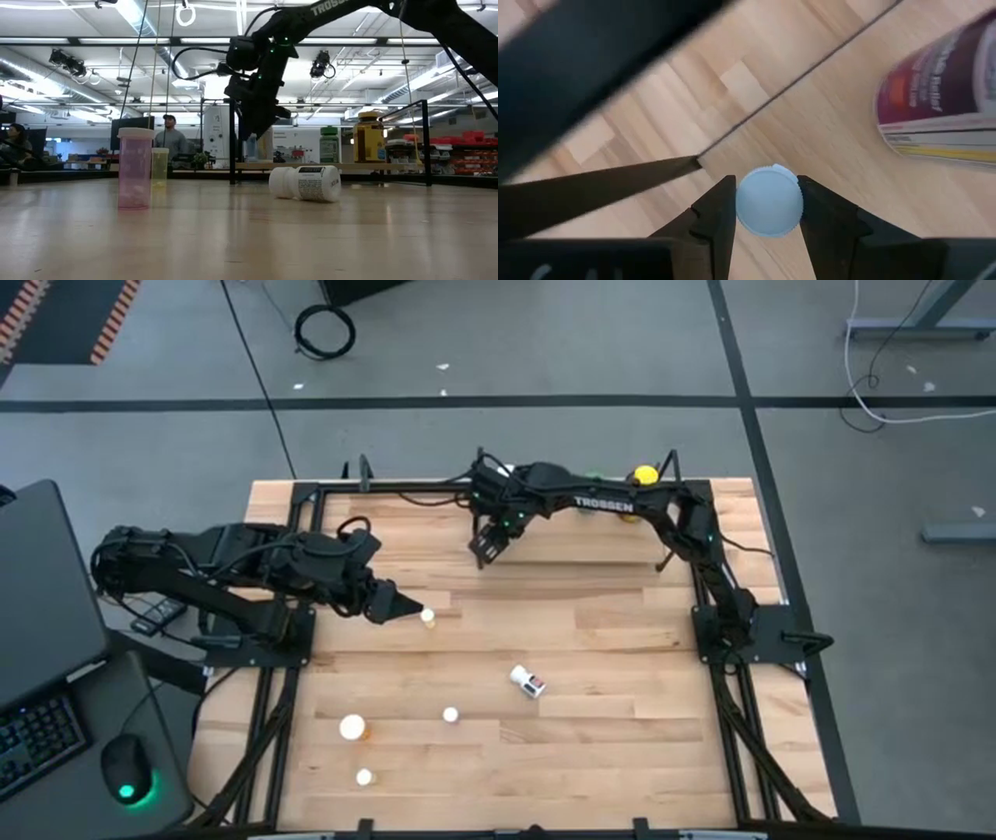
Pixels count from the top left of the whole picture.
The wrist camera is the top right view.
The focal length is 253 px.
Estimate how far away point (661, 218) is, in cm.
20.9
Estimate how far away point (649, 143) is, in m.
0.209
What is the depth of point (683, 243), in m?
0.041
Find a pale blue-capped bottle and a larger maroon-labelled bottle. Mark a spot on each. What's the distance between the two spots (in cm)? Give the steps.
Pale blue-capped bottle: at (769, 200), depth ≈ 9.8 cm
Larger maroon-labelled bottle: at (942, 93), depth ≈ 8.9 cm
Offset across the image ≈ 7.3 cm
Depth offset = 9.8 - 8.9 = 0.9 cm
Total distance = √(offset across the image² + depth offset²) = √(7.3² + 0.9²) = 7.4 cm
